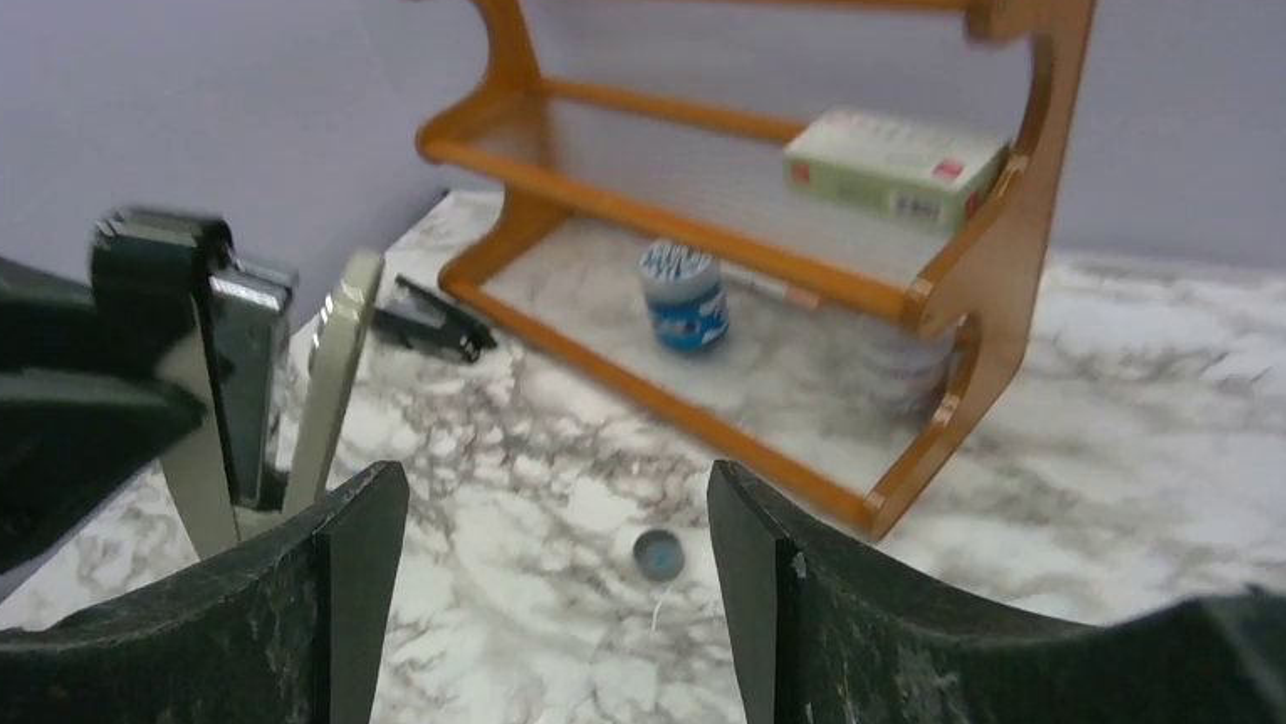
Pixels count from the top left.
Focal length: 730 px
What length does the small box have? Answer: 11.6 cm
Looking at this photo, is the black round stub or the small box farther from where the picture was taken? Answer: the black round stub
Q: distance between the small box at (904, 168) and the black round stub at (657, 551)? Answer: 27.4 cm
